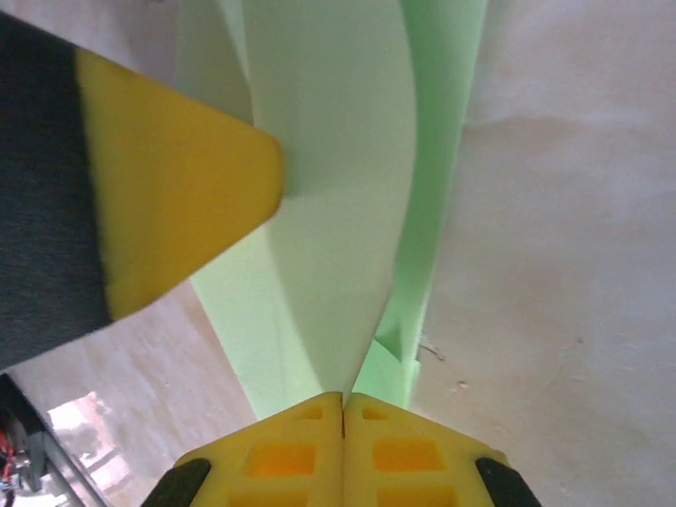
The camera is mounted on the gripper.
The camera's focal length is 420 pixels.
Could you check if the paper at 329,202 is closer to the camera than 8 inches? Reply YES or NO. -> YES.
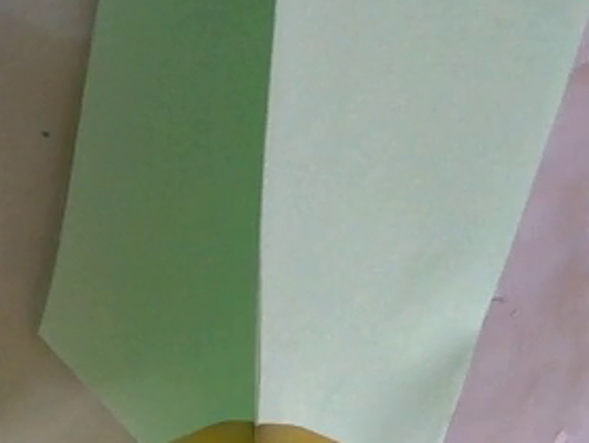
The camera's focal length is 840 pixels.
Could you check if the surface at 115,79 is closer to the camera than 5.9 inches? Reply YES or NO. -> YES.
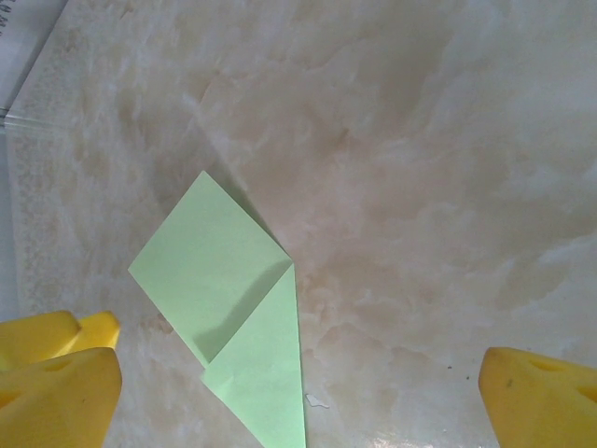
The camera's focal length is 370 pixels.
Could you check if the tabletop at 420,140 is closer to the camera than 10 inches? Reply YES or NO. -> YES.
